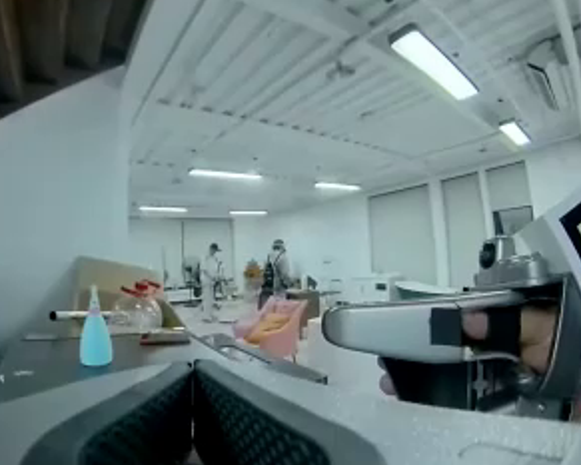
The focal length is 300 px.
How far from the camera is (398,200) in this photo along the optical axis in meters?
5.722

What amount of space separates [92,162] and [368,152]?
4.018m

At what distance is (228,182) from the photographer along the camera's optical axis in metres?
4.954

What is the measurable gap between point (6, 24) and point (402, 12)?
222.3 centimetres

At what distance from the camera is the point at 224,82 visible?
98.13 inches

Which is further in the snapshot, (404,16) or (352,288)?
(352,288)

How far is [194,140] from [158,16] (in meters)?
2.447

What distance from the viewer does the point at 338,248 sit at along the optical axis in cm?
577.1

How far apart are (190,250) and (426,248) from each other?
4179 mm

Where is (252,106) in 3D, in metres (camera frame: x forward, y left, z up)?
(3.025, 0.354, 1.338)

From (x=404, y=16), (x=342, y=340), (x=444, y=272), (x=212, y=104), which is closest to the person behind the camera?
(x=342, y=340)

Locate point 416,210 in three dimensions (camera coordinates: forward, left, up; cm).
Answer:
(558.7, -229.5, 37.0)

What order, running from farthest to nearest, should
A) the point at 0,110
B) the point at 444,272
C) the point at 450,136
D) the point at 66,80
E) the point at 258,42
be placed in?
the point at 444,272, the point at 450,136, the point at 258,42, the point at 66,80, the point at 0,110

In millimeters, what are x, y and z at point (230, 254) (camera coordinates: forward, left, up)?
(5929, 1172, -452)

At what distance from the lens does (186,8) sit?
4.192ft

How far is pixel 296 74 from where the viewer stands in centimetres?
252.1

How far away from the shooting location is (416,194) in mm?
5609

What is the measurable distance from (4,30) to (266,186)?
15.559 feet

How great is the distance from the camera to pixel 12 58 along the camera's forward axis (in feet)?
2.970

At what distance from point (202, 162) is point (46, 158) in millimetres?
3069

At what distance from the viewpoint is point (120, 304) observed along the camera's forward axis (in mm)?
1211

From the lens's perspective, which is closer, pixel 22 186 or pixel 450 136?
pixel 22 186

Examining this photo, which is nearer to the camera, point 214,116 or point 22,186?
point 22,186
